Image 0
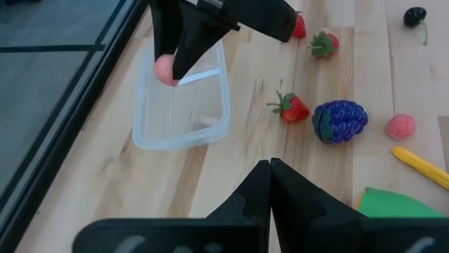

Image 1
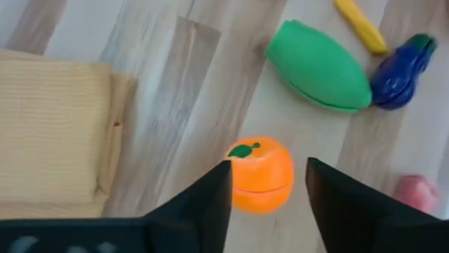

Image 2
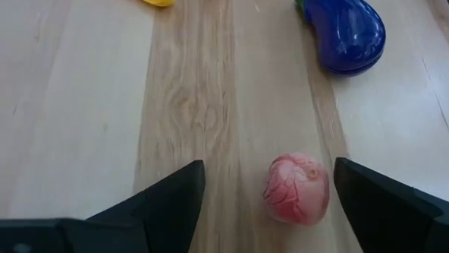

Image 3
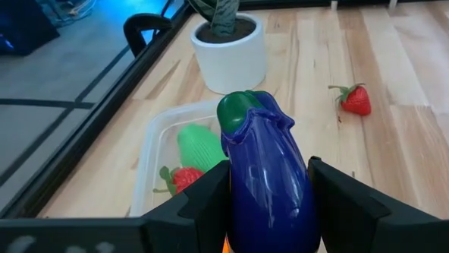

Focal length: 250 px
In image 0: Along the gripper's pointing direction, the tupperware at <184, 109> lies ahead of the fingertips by 10 inches.
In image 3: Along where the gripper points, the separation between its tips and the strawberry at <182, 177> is 3 inches.
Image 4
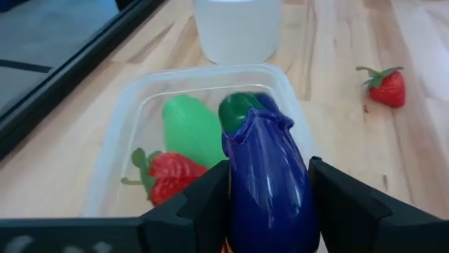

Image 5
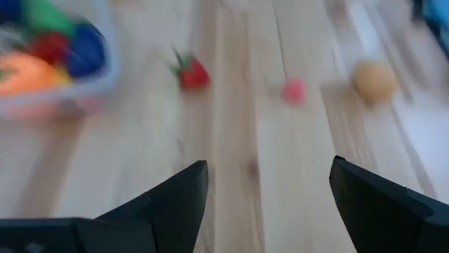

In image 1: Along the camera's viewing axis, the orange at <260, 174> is 6 inches out.
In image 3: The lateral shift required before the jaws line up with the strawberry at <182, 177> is 2 inches left.
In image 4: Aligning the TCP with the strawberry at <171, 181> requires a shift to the left.
